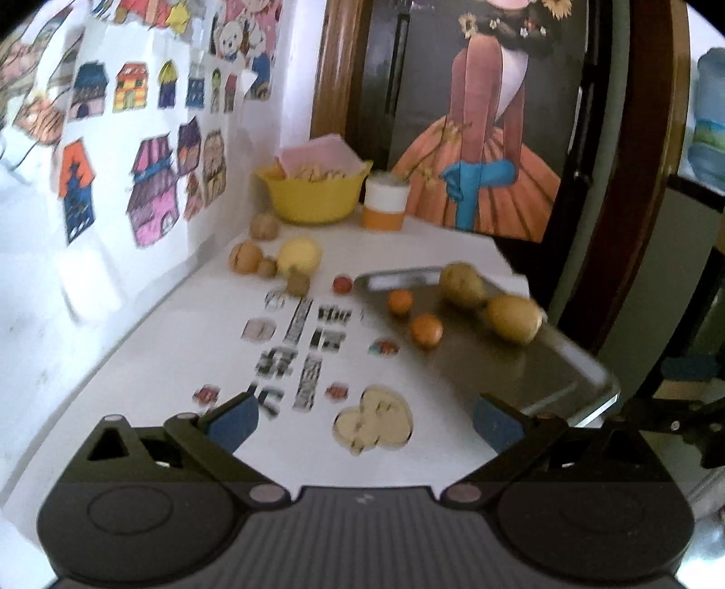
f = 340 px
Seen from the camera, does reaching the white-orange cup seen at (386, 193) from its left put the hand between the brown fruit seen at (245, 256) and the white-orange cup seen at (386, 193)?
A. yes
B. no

A. yes

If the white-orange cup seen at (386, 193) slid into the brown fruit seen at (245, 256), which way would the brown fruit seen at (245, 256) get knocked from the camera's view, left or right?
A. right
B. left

B. left

